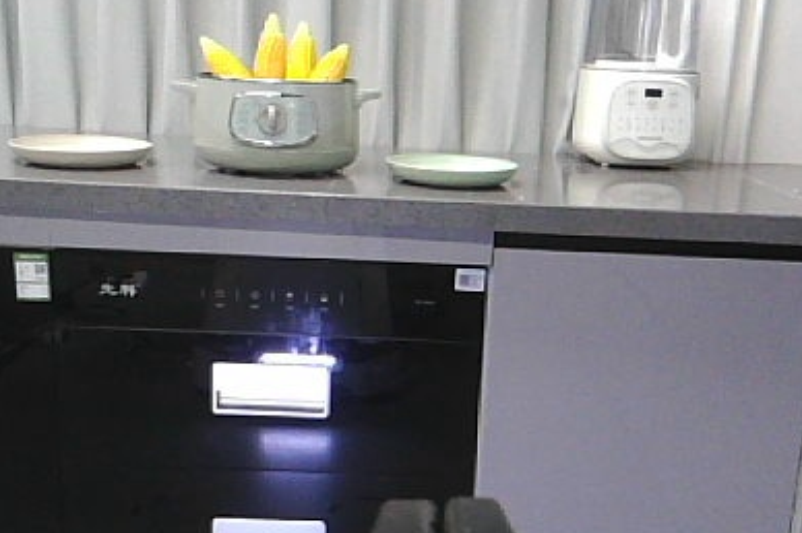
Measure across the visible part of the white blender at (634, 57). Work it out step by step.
True span: about 21.5 cm
Endpoints: (584, 56), (698, 60)
Span in the image = sqrt((698 - 584)^2 + (60 - 56)^2) = 114 px
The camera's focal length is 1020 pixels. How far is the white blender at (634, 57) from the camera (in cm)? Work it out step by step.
Distance = focal length * true span / span in the image = 1020 * 21.5 / 114 = 192.4 cm
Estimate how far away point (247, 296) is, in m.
1.405
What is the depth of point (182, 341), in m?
1.420
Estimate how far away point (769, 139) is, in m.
1.981
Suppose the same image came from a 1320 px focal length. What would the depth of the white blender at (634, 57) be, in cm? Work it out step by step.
Distance = focal length * true span / span in the image = 1320 * 21.5 / 114 = 248.9 cm
